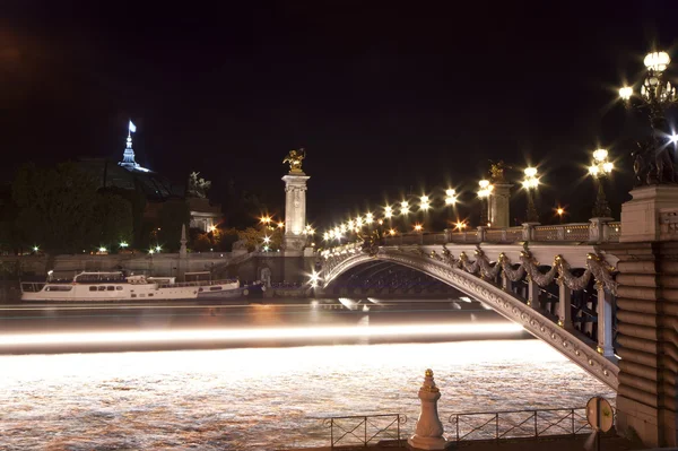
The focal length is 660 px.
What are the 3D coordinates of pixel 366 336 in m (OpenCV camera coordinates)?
(1.70, 6.80, 40.78)

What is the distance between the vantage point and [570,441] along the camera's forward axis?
53.3 feet

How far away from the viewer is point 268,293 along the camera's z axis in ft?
219

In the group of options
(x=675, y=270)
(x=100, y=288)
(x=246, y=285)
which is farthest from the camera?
(x=246, y=285)

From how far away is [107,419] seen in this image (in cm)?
2122

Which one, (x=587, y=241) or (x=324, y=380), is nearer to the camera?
(x=587, y=241)

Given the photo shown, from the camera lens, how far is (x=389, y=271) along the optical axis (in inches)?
2362

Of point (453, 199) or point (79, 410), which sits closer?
point (79, 410)

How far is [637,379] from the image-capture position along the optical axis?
1608cm

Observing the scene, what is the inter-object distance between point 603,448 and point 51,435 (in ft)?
49.7

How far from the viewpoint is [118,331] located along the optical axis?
41875mm

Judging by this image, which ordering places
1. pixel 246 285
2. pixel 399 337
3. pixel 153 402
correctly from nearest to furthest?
1. pixel 153 402
2. pixel 399 337
3. pixel 246 285

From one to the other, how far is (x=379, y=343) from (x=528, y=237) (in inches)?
670

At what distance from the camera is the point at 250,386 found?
26.6 metres

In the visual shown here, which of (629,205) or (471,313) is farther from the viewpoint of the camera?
(471,313)

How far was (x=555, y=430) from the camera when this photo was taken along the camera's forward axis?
1973 cm

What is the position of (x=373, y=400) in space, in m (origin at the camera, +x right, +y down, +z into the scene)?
(1.24, 6.32, 23.95)

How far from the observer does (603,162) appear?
19.5 meters

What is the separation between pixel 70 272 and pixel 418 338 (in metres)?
53.8

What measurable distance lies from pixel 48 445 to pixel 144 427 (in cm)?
286

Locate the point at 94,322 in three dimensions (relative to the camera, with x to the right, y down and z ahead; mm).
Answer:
(-17035, 6767, 46219)

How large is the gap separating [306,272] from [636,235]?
64978 millimetres

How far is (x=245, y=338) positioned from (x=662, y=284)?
92.1 feet
